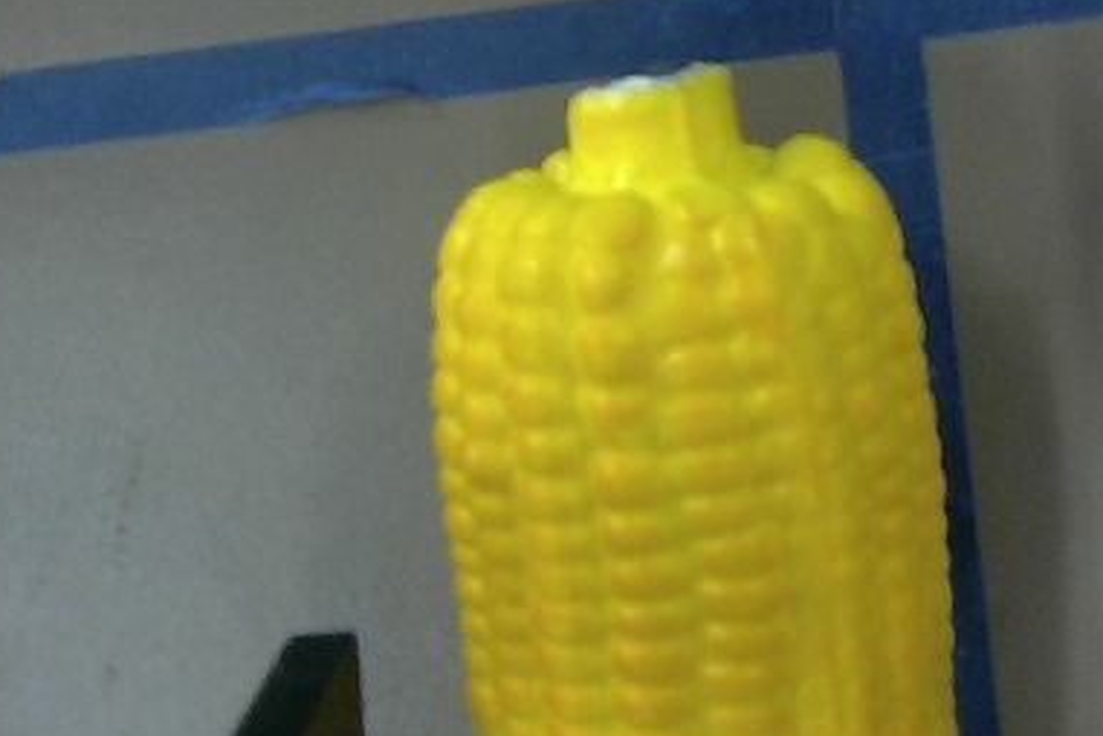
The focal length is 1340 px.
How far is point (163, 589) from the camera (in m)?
0.17
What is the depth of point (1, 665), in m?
0.17
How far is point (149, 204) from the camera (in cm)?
16.6
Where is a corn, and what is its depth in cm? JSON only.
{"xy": [693, 456], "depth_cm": 12.0}
